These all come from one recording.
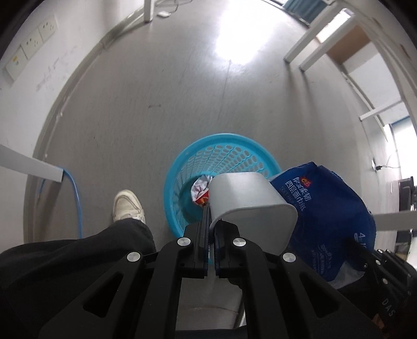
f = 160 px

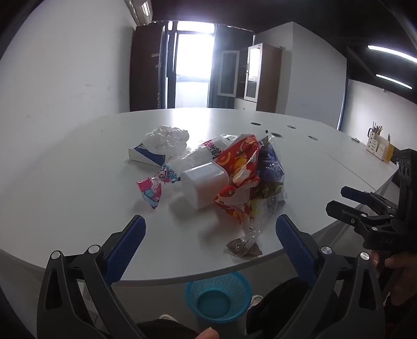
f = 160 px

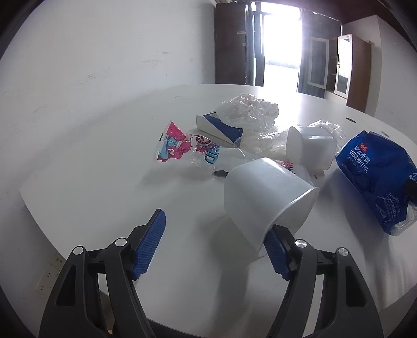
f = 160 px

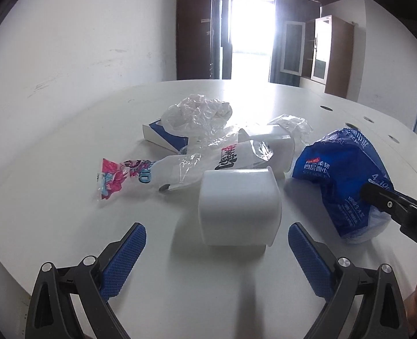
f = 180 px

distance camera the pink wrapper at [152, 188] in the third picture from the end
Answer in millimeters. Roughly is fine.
249 mm

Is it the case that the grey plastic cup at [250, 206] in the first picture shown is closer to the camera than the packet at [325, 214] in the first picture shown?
yes

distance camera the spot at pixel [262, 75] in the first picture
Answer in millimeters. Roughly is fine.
736 mm

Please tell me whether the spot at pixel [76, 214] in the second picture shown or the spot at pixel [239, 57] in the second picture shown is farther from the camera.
the spot at pixel [239, 57] in the second picture shown

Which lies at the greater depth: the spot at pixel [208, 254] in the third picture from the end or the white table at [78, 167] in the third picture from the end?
the white table at [78, 167] in the third picture from the end

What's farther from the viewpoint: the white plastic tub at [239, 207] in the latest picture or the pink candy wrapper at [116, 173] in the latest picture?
the pink candy wrapper

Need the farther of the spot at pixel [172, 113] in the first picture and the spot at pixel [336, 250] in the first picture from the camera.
the spot at pixel [172, 113] in the first picture

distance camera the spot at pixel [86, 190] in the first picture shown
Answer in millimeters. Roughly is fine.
432 mm

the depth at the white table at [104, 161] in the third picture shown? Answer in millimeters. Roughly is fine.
257 mm

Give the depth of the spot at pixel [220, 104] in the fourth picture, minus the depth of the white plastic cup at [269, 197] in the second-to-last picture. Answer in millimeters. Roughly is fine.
202 mm

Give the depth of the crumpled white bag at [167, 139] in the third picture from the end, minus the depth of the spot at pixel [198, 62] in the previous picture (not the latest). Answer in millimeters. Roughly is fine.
-1070 mm

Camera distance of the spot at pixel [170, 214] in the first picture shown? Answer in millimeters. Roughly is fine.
267 mm

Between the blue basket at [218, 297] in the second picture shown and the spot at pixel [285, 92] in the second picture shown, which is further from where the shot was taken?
the spot at pixel [285, 92] in the second picture shown

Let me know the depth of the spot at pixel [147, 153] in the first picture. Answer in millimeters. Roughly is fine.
514 mm

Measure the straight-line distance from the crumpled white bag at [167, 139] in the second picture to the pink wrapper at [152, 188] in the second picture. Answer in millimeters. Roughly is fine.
161 mm

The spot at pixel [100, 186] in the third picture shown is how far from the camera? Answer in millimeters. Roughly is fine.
202 mm

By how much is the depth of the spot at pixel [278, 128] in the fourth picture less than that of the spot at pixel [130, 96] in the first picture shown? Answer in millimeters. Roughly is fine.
305 mm

